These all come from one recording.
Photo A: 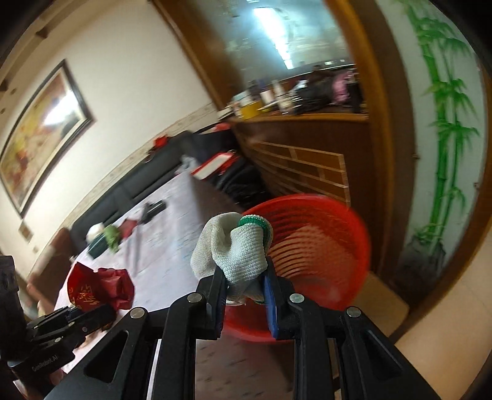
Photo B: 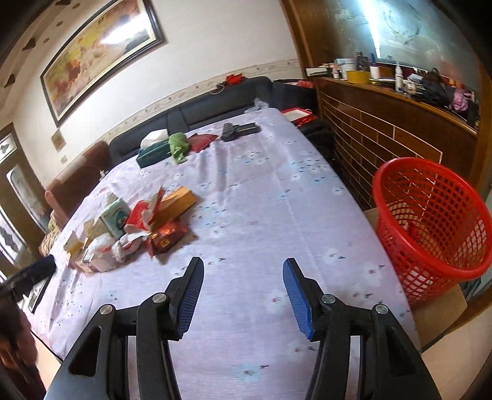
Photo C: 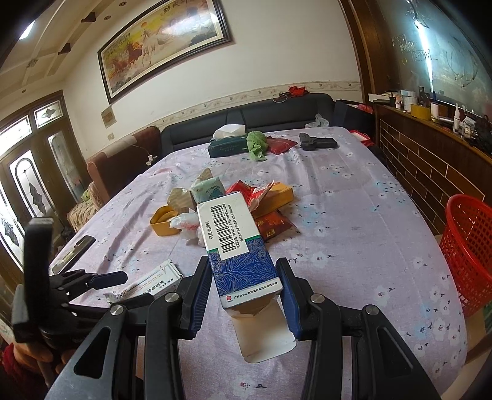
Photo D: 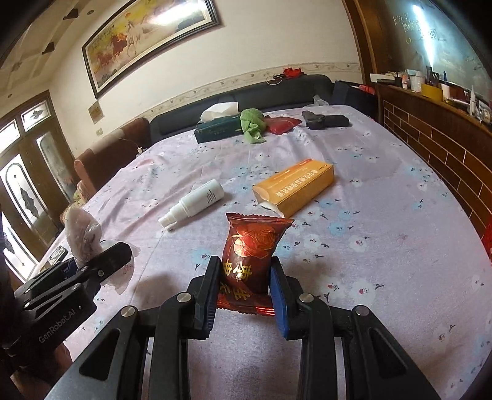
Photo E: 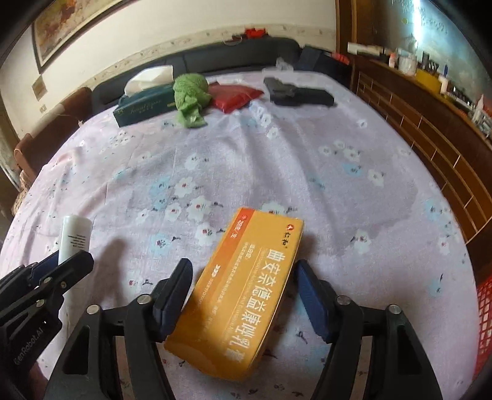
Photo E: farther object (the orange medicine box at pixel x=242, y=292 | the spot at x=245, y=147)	The spot at x=245, y=147
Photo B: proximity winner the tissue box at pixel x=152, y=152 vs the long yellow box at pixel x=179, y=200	The long yellow box
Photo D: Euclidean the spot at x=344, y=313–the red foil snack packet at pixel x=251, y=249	65mm
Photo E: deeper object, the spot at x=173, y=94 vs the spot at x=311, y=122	The spot at x=173, y=94
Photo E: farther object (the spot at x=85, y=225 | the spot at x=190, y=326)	The spot at x=85, y=225
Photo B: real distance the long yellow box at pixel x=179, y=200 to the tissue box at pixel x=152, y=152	376mm
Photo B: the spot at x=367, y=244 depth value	175mm
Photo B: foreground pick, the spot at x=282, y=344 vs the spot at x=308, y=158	The spot at x=282, y=344
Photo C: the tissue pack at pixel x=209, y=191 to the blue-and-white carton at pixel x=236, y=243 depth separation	209mm
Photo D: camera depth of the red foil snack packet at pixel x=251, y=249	112mm
